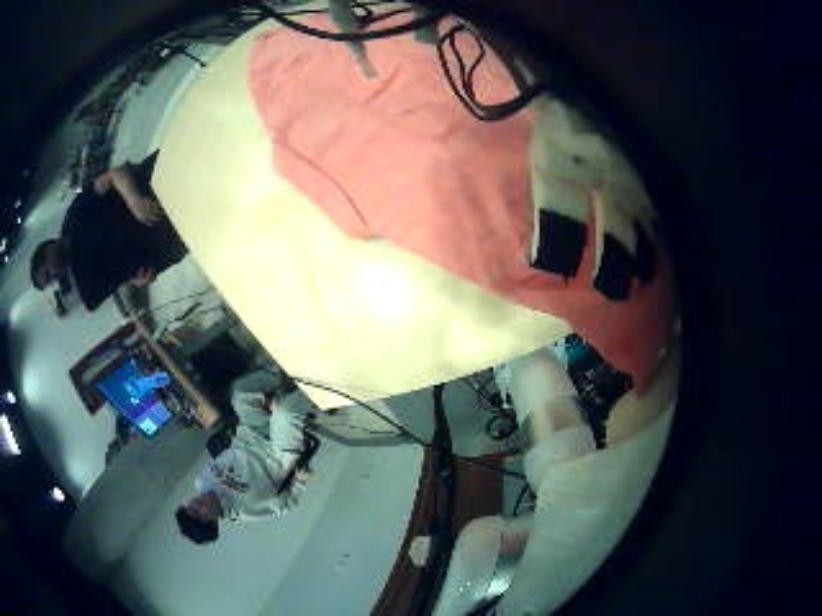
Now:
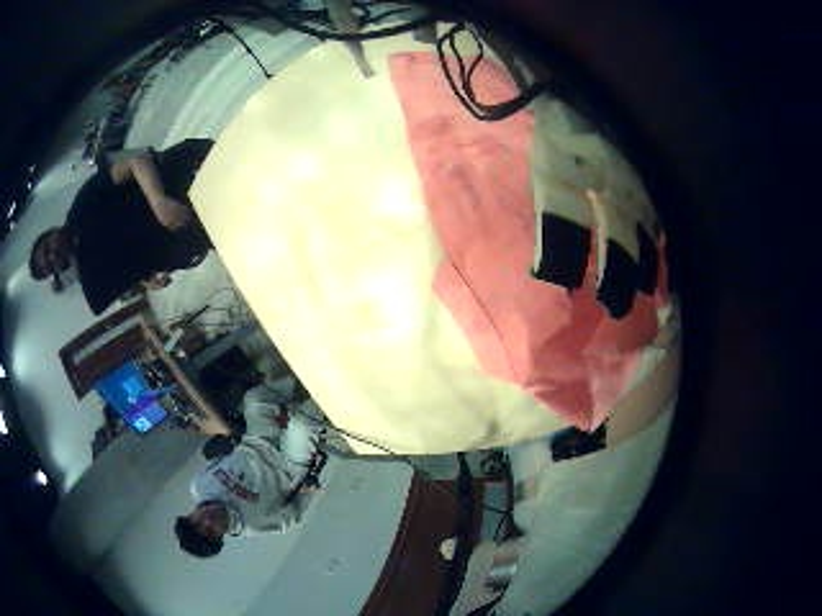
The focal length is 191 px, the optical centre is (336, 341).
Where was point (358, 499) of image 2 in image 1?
[366, 488]
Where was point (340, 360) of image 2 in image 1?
[261, 281]
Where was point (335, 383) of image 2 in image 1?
[267, 314]
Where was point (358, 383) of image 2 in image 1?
[284, 305]
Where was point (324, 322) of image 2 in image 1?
[240, 243]
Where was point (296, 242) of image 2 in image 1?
[212, 183]
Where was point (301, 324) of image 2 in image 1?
[226, 255]
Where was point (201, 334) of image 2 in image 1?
[199, 336]
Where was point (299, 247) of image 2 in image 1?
[213, 186]
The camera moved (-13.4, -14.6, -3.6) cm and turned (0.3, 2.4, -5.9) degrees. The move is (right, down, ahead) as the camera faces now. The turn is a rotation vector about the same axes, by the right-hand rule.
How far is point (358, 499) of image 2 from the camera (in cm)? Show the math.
In image 1: (366, 488)
Lens distortion: too large to triangulate
Depth ≈ 143.8 cm
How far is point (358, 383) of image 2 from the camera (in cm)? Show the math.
In image 1: (284, 305)
Lens distortion: small
Without the rotation = (284, 305) rotated by (-0.3, -2.4, 5.9) degrees = (279, 300)
Parallax in y = 300 − 383 = -83 px
Pixels from centre = 300 − 341 = -41 px
Depth = (focal length × move down − pixels from centre × move ahead) ÷ parallax = (191 × (-14.6) − (-41) × (-3.6)) ÷ (-83) = (-2788.6 − 147.6) ÷ (-83) = -2936.2 ÷ (-83) = 35.4 cm
